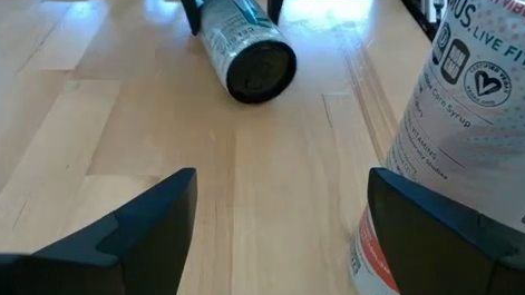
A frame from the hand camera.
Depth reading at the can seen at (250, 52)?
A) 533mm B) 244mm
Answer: B
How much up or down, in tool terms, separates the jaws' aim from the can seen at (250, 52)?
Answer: up by 14mm
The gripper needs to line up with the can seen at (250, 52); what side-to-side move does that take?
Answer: left by 9mm
